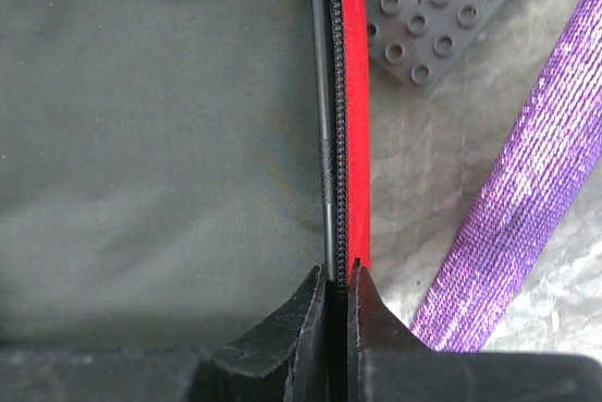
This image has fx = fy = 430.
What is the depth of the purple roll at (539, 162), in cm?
18.6
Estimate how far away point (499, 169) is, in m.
0.198
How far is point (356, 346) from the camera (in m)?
0.081
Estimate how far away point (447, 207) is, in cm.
23.1
